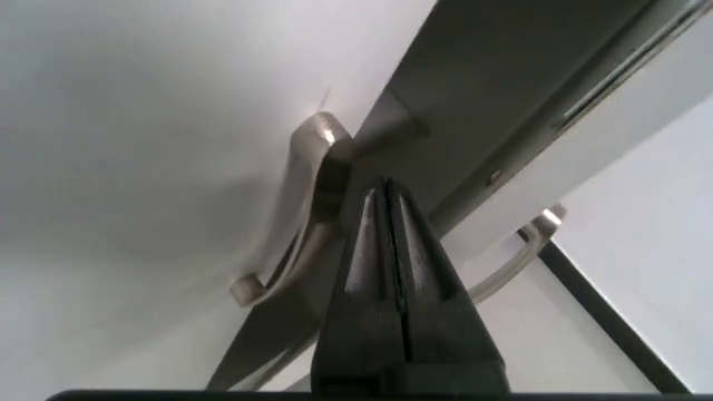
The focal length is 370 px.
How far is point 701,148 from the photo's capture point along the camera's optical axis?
0.934 metres

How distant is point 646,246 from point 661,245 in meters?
0.035

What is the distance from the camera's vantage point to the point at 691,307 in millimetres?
1067

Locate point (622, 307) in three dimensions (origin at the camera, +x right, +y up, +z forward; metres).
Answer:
(0.888, -0.340, 1.191)

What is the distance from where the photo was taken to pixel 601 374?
3.721 feet

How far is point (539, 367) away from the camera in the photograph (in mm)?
1040

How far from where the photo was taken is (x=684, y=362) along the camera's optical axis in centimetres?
112.7

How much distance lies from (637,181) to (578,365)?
0.588m

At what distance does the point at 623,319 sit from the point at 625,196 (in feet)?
1.403

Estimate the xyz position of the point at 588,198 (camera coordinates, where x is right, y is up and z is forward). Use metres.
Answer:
(0.747, 0.023, 1.149)

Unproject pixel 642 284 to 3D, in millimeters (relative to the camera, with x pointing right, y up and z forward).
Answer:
(906, -248, 1129)

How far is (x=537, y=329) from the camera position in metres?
1.116

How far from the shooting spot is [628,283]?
1153 millimetres

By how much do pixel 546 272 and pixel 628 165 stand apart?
0.441 meters

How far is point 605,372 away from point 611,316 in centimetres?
17.9

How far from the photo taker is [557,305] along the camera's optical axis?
3.981 ft

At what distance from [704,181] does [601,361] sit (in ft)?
2.050

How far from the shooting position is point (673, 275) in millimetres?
1069
